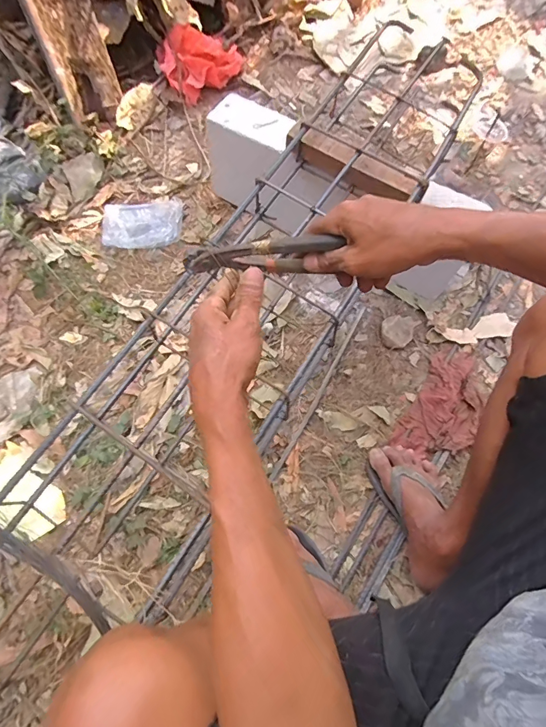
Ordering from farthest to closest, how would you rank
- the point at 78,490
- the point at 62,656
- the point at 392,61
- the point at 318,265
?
the point at 392,61 → the point at 78,490 → the point at 62,656 → the point at 318,265

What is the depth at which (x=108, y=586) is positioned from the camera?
421 millimetres

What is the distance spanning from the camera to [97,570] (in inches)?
16.89

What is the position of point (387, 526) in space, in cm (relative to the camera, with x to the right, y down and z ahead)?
(20.2, 28.8, 70.4)

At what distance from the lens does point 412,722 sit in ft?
1.120

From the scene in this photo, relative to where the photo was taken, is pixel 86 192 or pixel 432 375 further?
pixel 86 192

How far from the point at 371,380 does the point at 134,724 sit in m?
0.662

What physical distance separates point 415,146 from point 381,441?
0.775 meters

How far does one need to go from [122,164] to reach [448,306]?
0.852 meters

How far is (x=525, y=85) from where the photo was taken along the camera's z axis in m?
1.187

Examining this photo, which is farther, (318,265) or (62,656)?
(62,656)

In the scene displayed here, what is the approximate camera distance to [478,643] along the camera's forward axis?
335 mm

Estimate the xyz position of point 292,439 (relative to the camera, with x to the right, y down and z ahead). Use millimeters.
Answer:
(37, 146, 763)

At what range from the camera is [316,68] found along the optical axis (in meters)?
1.109

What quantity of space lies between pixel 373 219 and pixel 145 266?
678 mm

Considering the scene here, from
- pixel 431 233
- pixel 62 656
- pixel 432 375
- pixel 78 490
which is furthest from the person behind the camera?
pixel 432 375

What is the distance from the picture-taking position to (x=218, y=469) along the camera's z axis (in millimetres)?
301

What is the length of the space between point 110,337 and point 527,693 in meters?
0.825

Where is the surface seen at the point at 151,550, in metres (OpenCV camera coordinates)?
(-0.206, 0.316, 0.675)

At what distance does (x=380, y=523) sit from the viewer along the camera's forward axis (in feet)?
2.326

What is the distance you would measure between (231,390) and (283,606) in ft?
0.509

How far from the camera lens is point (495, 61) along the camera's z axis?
122.1 cm

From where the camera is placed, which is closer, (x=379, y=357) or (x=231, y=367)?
(x=231, y=367)
